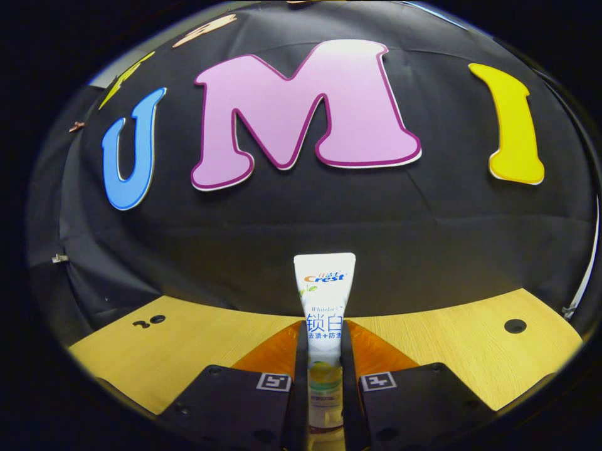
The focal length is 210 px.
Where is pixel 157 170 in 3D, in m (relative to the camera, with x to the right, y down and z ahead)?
(-0.294, -0.126, 0.319)

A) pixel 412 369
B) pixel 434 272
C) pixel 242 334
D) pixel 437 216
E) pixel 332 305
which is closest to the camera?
pixel 412 369

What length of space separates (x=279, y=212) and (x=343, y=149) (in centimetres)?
14.2

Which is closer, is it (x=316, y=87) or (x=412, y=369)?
(x=412, y=369)

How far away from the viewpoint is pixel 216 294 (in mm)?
447

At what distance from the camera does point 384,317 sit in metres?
0.35

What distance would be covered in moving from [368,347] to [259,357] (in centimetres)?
6.1

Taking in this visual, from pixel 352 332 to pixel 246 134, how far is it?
309 mm

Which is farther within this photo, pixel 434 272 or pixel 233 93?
pixel 434 272

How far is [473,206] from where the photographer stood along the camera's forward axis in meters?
0.24

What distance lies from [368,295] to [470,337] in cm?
22.9

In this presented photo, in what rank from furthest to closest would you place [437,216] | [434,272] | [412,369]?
[434,272] → [437,216] → [412,369]

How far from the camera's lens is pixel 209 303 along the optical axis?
0.48 metres

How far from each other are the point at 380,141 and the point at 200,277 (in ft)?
1.58

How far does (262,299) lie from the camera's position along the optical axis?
41.0 centimetres

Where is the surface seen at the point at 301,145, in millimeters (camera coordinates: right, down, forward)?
(-2, -129, 264)

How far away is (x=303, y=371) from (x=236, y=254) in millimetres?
317

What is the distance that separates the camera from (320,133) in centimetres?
25.6

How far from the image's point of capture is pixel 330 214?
296 millimetres

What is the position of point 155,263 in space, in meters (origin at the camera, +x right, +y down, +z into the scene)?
(-0.418, 0.115, 0.453)

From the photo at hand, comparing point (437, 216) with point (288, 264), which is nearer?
point (437, 216)

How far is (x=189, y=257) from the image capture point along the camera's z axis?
1.319ft

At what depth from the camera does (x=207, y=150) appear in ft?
0.93
